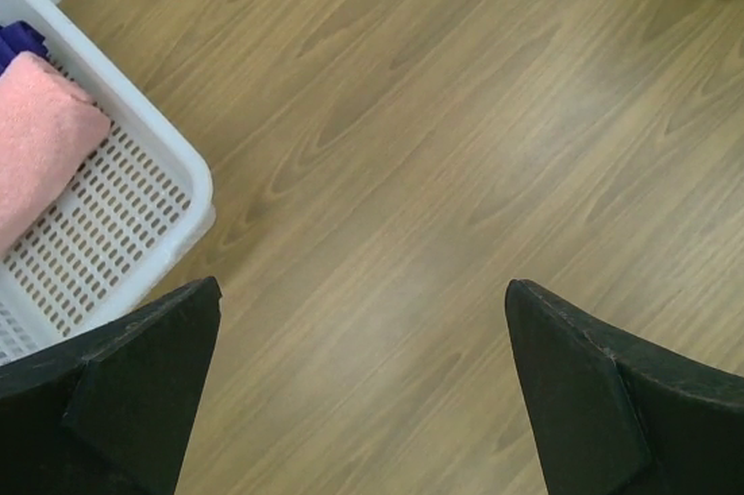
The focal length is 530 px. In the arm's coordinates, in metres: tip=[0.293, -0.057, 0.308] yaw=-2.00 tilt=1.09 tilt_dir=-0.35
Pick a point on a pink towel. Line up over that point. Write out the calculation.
Pink towel: at (16, 150)
Spot straight below the gripper: (434, 319)
Error right in the picture ≈ -0.329 m
Error up in the picture ≈ 0.139 m
Picture right, in the arm's axes = (cos(yaw), sin(yaw)) = (cos(-2.00), sin(-2.00)) = (-0.416, -0.909)
Picture up, in the arm's axes = (-sin(yaw), cos(yaw)) = (0.909, -0.416)
Move = error right * picture right + error up * picture up = -0.329 * (-0.416, -0.909) + 0.139 * (0.909, -0.416) = (0.263, 0.241) m
Target = tip + move = (0.293, -0.057) + (0.263, 0.241) = (0.556, 0.184) m
Length of the move = sqrt(0.263^2 + 0.241^2) = 0.357 m
Lined up before the move (within 0.02 m)? 0.357 >= 0.02, so no
